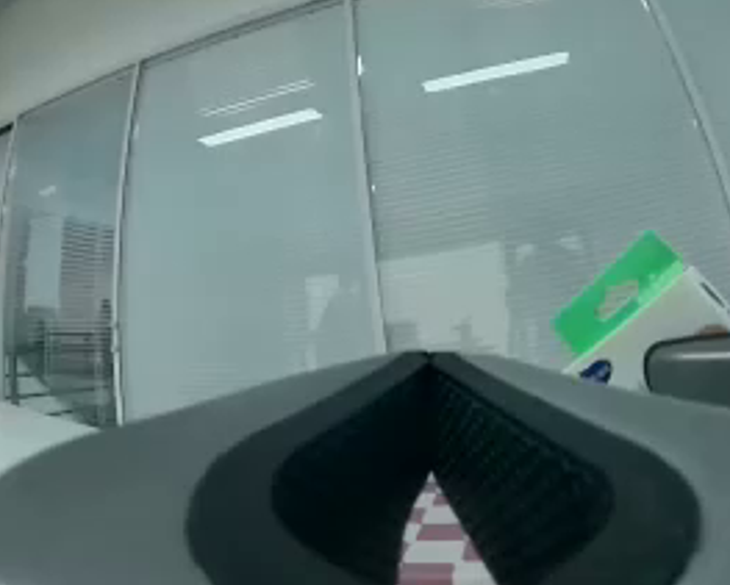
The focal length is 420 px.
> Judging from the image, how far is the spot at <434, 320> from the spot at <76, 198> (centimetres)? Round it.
159 centimetres
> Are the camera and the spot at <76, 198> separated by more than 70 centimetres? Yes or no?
yes
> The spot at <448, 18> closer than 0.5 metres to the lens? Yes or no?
no
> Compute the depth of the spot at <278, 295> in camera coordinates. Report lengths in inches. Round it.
52 inches
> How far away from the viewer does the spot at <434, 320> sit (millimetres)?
1171 millimetres
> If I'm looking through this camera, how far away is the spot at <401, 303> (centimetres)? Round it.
120 centimetres
